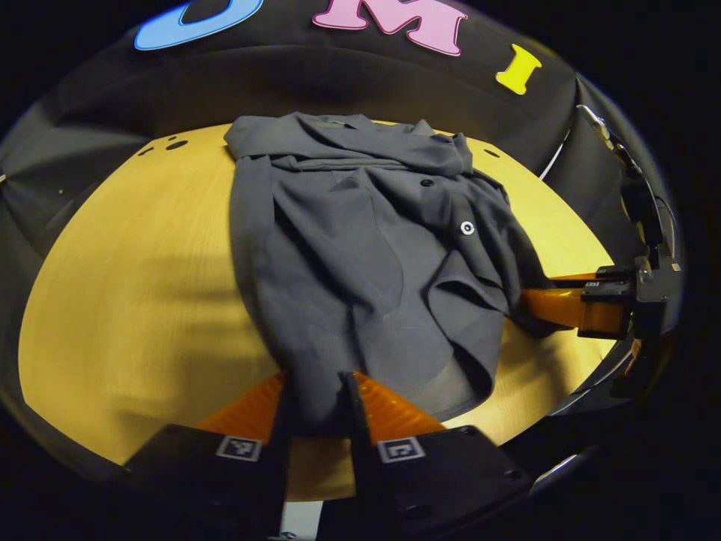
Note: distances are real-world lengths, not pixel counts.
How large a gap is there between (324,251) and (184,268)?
113 millimetres

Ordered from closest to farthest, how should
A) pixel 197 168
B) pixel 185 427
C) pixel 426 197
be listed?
pixel 185 427
pixel 426 197
pixel 197 168

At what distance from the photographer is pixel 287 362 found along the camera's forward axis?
0.120 metres

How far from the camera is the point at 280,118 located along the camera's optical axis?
28.0cm

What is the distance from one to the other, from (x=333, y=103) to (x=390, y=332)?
0.570 m

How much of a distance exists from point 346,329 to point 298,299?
0.038 metres

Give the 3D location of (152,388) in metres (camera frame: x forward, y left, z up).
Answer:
(0.089, 0.124, -0.084)

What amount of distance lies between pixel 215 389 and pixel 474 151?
0.653 metres

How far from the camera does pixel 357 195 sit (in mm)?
194

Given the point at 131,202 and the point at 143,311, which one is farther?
the point at 131,202

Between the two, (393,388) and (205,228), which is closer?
(393,388)

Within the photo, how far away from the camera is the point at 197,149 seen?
0.306 metres

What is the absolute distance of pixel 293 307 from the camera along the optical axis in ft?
0.470

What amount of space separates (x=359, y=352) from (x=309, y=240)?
0.310ft

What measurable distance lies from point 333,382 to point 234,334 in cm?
6.8

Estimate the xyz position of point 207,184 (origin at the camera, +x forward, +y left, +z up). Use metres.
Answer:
(0.231, 0.180, 0.122)

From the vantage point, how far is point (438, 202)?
0.211m

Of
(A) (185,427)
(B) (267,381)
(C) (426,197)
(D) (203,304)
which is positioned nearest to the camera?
(A) (185,427)

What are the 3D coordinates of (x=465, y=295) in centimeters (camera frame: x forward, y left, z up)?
(17.5, -8.2, -2.1)

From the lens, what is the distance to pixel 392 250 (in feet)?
0.623

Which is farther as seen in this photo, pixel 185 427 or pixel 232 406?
pixel 232 406

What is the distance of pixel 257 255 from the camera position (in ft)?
0.524

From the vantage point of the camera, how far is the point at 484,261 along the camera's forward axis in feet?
0.613
